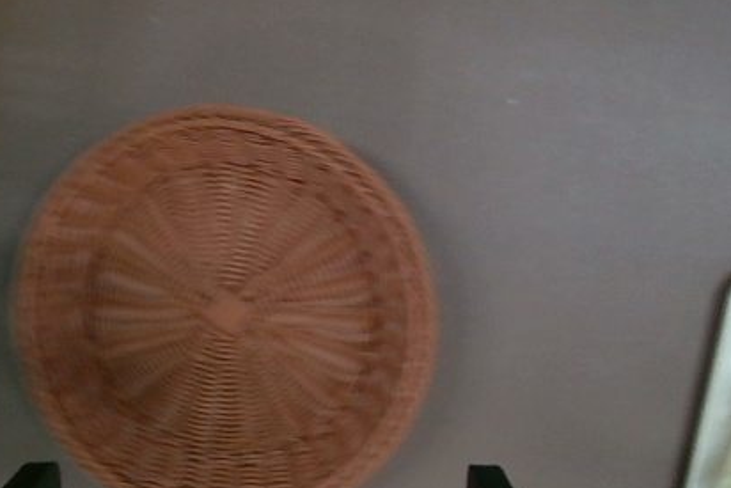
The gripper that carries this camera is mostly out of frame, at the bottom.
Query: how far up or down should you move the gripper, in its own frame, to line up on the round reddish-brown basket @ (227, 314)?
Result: down by 5.2 cm
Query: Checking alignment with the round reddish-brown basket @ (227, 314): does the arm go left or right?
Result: left
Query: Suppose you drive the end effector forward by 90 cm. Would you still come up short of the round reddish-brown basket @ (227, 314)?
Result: nope
